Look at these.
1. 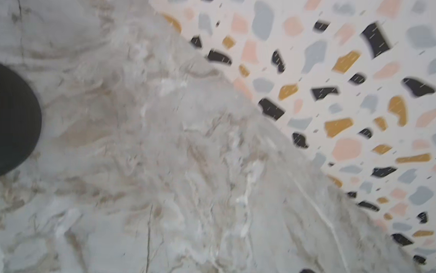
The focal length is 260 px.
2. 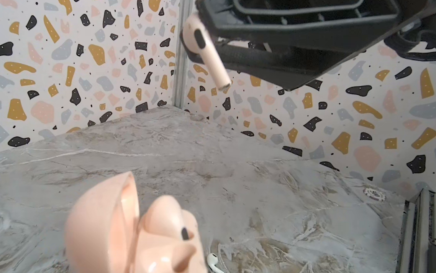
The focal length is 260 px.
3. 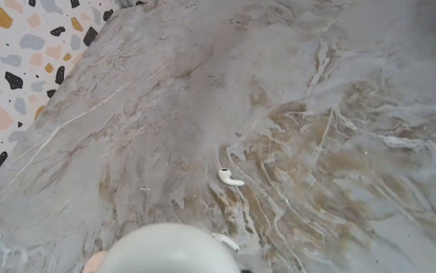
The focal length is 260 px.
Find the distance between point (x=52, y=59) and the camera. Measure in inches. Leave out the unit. 24
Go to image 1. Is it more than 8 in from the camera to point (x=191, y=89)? Yep.
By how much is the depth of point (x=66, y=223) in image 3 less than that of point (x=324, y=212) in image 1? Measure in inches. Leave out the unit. 8
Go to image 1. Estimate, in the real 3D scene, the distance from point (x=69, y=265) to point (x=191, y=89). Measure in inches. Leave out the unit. 12
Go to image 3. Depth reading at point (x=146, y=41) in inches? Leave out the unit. 23
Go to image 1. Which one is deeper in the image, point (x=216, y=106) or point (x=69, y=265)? point (x=216, y=106)
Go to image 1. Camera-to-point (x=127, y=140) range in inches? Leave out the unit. 12
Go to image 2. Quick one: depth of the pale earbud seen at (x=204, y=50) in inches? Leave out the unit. 4
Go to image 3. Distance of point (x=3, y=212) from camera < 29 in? Yep.
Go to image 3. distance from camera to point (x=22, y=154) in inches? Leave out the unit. 19
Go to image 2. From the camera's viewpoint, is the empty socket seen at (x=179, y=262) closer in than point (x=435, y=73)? Yep.
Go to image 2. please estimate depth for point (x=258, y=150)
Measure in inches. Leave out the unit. 29
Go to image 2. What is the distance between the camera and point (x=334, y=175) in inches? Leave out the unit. 27
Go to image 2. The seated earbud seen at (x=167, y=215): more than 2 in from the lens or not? Yep.
